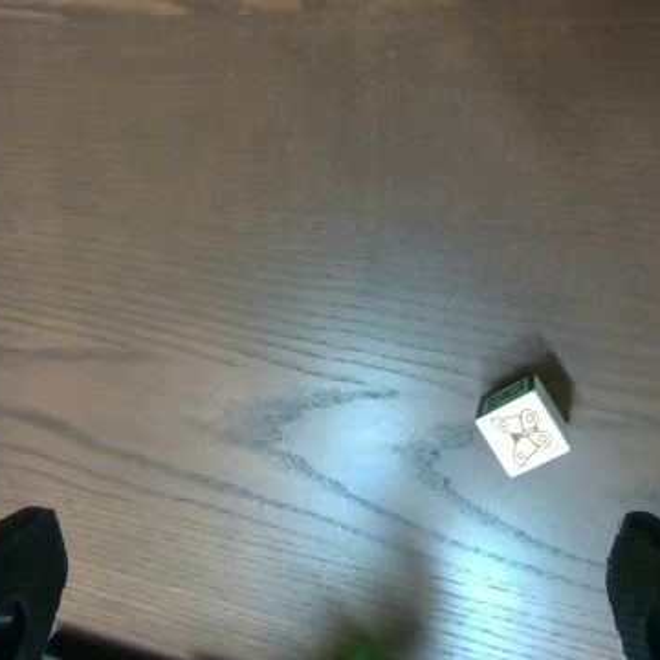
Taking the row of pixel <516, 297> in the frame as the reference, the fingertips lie below it.
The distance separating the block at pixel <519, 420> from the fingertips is 7.2 inches.
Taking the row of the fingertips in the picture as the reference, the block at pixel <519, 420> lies above it.
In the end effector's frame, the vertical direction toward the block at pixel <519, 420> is down.
